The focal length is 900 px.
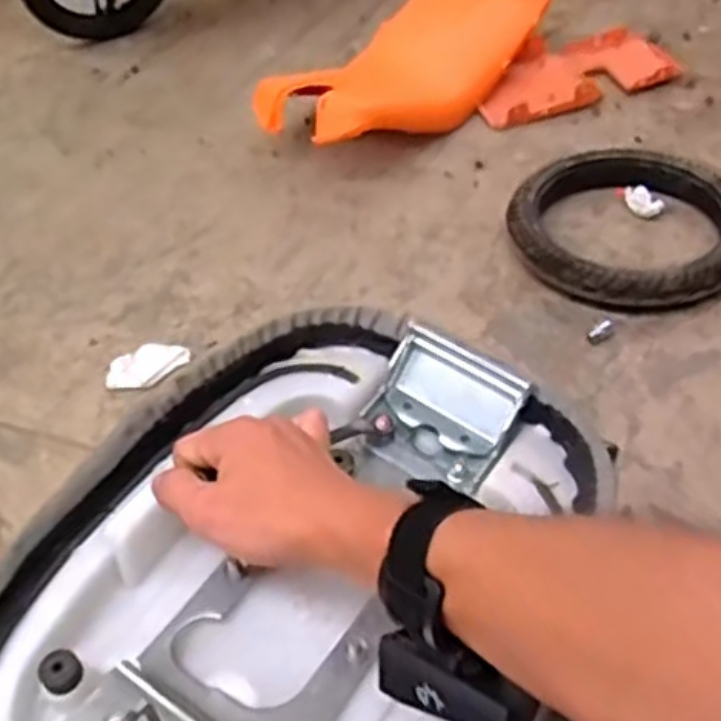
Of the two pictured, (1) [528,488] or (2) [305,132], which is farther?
(2) [305,132]

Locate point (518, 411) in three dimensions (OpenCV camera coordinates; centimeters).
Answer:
(9.4, 3.0, 53.0)

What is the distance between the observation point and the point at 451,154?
1593mm

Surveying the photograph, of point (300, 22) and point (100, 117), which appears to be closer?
point (100, 117)

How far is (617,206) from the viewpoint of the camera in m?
1.437

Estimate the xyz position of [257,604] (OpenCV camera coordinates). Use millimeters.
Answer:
(-56, 132, 494)

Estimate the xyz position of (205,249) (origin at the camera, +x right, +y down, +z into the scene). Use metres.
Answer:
(-0.252, -0.180, 1.466)

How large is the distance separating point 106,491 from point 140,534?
0.033 m

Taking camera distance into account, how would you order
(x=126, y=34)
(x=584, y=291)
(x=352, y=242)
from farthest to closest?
(x=126, y=34) → (x=352, y=242) → (x=584, y=291)

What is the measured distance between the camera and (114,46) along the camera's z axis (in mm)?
2040

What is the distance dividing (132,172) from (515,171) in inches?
27.30

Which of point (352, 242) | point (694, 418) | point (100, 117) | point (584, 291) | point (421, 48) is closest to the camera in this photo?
point (694, 418)

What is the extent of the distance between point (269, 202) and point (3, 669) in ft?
3.789

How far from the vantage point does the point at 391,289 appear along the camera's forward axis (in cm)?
137.6

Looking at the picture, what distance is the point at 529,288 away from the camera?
4.344 ft

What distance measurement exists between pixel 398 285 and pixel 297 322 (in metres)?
0.829

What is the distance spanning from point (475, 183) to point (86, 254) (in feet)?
2.172

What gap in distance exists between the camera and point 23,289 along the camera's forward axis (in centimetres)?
144.7

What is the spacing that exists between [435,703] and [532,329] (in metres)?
0.941

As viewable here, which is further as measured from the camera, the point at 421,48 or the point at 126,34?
the point at 126,34

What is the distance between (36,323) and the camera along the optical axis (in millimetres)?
1380

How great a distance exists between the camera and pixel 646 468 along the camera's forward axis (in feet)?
3.612

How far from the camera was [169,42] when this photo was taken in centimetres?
203.1
